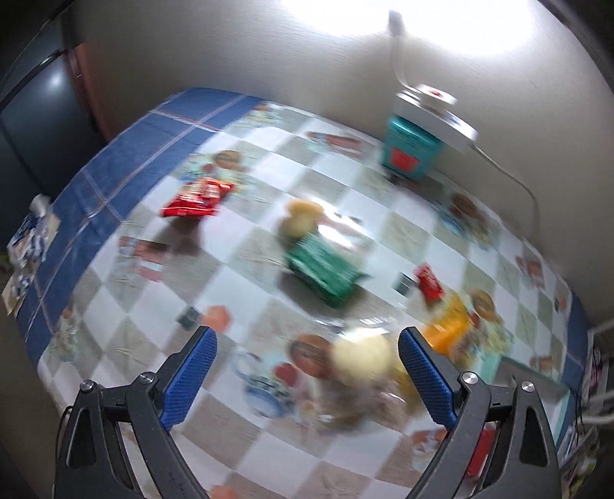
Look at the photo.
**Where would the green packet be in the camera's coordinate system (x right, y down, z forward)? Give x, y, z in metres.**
0.025, 0.012, 0.231

